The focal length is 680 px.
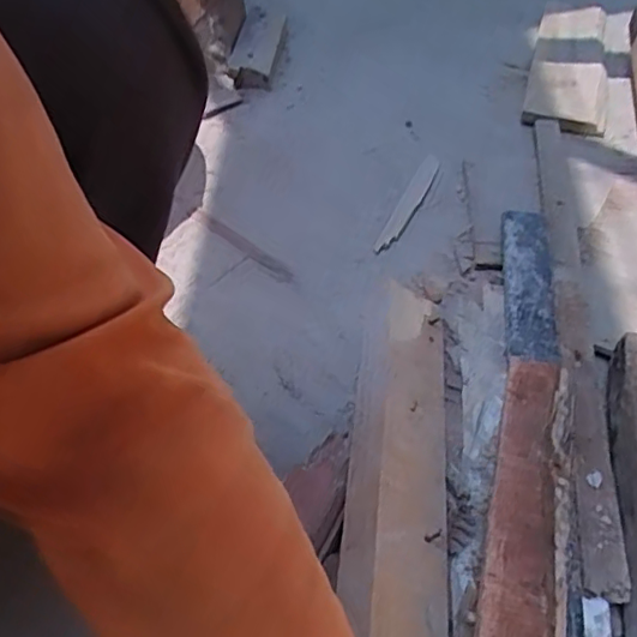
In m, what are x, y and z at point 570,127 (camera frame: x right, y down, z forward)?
(0.318, -0.238, 0.865)

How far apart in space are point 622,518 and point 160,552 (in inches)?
14.96

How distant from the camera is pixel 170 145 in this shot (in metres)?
0.286

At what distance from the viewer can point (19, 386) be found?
0.621ft

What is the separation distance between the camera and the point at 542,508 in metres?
0.424

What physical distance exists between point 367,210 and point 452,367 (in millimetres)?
259

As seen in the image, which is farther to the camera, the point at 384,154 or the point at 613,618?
the point at 384,154

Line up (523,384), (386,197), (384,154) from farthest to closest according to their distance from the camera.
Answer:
(384,154)
(386,197)
(523,384)

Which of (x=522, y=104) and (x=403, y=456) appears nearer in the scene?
(x=403, y=456)

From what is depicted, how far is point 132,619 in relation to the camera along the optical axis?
0.216m

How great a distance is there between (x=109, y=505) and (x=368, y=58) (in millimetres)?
1070

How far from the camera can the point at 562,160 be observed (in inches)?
32.43

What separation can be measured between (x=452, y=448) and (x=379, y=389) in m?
0.076

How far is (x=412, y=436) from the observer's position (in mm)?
494

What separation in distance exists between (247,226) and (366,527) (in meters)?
0.449

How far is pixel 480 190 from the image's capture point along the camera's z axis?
0.795m

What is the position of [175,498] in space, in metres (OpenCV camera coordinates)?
(-0.044, 0.055, 0.206)

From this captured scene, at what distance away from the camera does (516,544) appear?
405 mm

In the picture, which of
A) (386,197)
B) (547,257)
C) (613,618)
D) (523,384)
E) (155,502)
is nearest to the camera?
(155,502)

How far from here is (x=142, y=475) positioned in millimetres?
204

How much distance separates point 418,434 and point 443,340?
13.0 cm

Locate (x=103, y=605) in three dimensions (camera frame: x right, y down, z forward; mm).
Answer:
(-71, 95, 219)

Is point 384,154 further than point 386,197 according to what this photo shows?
Yes
